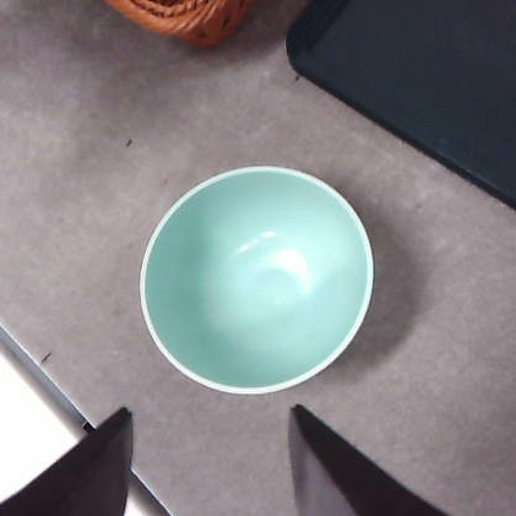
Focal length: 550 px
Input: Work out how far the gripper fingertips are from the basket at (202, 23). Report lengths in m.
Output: 0.284 metres
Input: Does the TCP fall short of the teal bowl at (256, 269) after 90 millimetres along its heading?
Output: Yes
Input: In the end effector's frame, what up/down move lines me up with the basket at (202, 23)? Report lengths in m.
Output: Up: 0.102 metres
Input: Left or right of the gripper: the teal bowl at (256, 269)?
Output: Right
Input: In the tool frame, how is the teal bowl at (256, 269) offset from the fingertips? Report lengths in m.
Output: Right: 0.029 metres, down: 0.035 metres and forward: 0.212 metres
